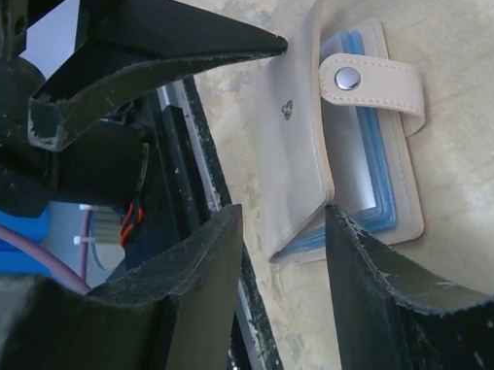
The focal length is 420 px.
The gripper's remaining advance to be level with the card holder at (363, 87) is forty-two millimetres.
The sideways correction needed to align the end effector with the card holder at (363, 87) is thirty-one millimetres to the right.
